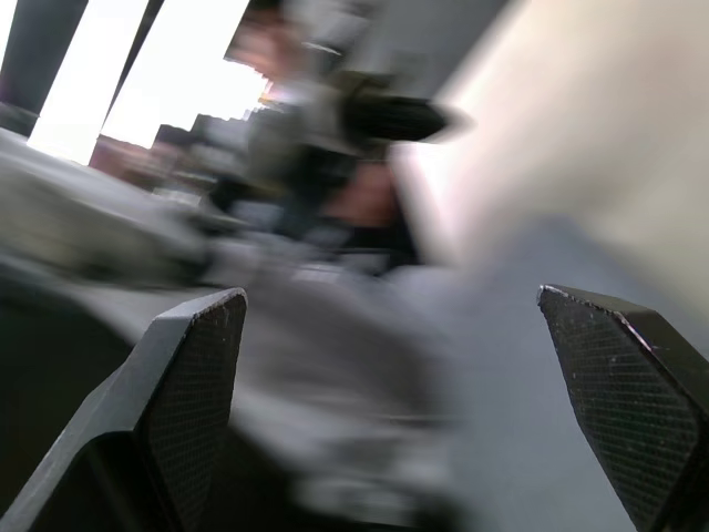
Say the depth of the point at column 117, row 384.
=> Approx. 6.4cm.
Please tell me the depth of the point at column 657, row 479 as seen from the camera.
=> Approx. 6.4cm.
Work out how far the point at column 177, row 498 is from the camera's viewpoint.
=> Approx. 6.4cm.
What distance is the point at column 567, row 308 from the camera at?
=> Approx. 9.0cm.
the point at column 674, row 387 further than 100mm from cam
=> No.
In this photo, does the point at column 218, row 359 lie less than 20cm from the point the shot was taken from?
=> Yes.
